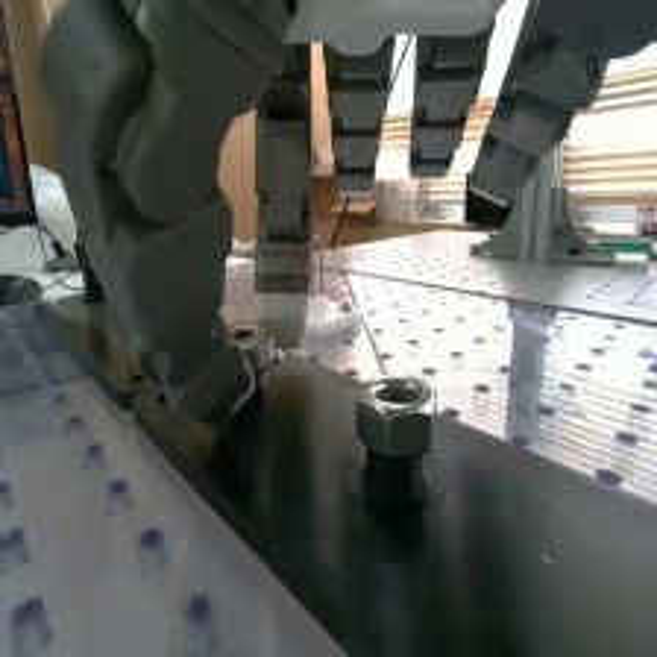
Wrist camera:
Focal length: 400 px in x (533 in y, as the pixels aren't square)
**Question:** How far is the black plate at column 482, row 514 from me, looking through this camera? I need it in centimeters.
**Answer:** 9.2 centimeters.

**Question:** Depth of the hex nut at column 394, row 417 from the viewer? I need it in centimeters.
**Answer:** It's about 9.1 centimeters away.

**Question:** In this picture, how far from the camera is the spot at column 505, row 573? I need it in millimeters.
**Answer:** The spot at column 505, row 573 sits about 78 millimeters away.

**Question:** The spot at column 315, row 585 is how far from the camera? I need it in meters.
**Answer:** The depth is 0.078 meters.

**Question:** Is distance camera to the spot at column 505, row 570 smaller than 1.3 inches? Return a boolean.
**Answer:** false

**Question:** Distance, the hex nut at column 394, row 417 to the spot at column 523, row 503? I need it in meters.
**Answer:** My estimate is 0.036 meters.

